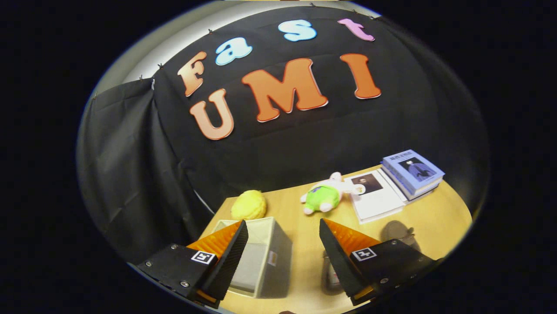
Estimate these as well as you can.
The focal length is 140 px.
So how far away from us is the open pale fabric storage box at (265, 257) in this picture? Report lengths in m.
approximately 0.215 m
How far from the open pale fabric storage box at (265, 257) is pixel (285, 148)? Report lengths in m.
approximately 0.598 m
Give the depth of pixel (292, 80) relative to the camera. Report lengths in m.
approximately 0.571 m
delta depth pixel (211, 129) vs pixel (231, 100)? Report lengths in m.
approximately 0.100 m
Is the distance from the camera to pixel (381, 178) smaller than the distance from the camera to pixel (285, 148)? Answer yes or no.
yes
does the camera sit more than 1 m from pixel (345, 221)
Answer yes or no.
no
